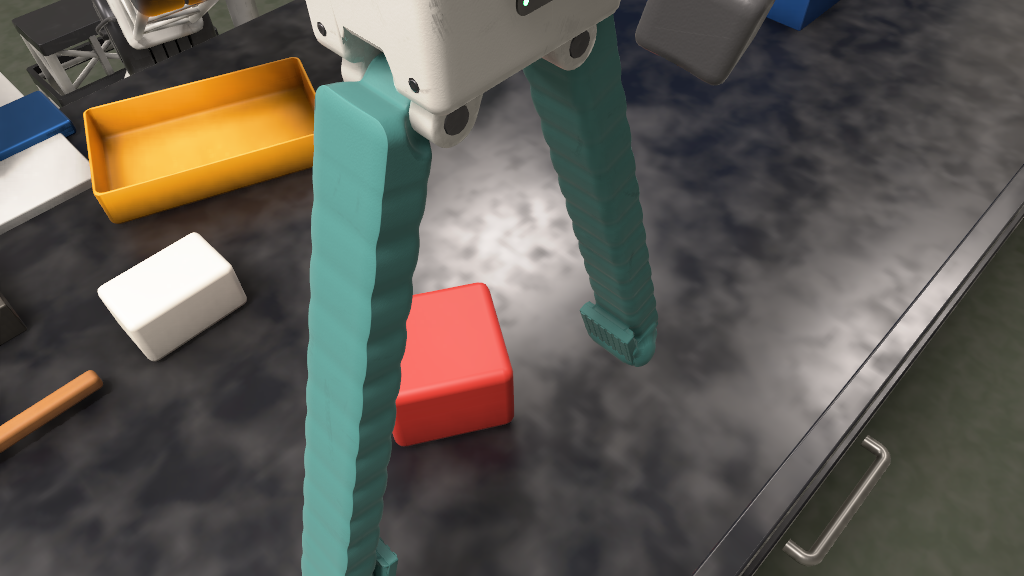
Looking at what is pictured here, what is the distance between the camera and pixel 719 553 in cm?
43.3

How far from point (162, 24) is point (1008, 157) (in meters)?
1.023

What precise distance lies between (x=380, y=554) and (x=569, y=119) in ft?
0.735

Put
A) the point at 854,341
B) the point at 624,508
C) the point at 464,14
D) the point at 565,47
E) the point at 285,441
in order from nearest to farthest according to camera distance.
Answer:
1. the point at 464,14
2. the point at 565,47
3. the point at 624,508
4. the point at 285,441
5. the point at 854,341

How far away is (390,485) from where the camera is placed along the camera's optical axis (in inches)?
20.34

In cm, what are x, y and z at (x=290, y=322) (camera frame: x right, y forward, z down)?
(-18.5, 61.0, 2.9)

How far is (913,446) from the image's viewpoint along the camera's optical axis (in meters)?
1.525

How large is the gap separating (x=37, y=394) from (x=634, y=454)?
1.513ft

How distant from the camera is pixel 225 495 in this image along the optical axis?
20.24 inches

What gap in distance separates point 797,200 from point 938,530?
3.485ft

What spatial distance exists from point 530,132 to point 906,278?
379mm

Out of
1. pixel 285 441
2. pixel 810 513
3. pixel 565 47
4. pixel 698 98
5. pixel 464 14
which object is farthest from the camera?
pixel 810 513

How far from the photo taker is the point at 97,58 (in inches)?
55.97

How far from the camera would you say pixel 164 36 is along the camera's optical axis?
3.559 ft

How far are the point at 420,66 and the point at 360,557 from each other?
0.232m

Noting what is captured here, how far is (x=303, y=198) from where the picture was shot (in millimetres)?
705

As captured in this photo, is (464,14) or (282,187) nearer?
(464,14)

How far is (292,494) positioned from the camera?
514mm

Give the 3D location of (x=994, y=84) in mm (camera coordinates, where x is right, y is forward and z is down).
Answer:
(529, 802, -223)

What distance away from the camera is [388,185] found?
8.13 inches

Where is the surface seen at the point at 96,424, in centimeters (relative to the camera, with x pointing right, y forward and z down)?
(-31.3, 55.2, 10.3)

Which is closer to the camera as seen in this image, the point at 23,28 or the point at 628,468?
the point at 628,468

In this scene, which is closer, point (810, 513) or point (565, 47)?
point (565, 47)
